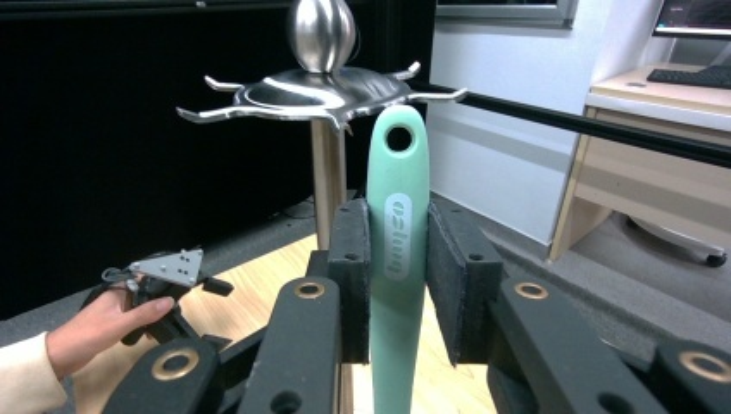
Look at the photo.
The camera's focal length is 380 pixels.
Operator: If I'm looking through this camera, how far away is point [335, 171]? Write numbers in words.
Robot: twenty centimetres
Operator: Point [512, 337] or point [30, 313]: which one is farther away from the camera?
Robot: point [30, 313]
Operator: Calculate the distance from point [512, 337] to point [511, 157]. Write numbers in words.
Robot: one hundred sixty-nine centimetres
Operator: Depth reading at point [69, 226]? Write numbers in words.
Robot: one hundred twenty-one centimetres
Operator: How far would I have to move to get from point [30, 313] to point [69, 226] in a straight line? Write numbers in words.
Robot: thirty-seven centimetres
Operator: Tell me the distance between point [66, 30] and point [335, 171]. Write numbers in words.
Robot: one hundred twenty-four centimetres
Operator: What's the camera's distance to point [619, 294]? Write numbers in words.
Robot: one hundred forty-six centimetres
Operator: What's nearer the camera in this picture, point [66, 30] or point [511, 157]?
Robot: point [66, 30]
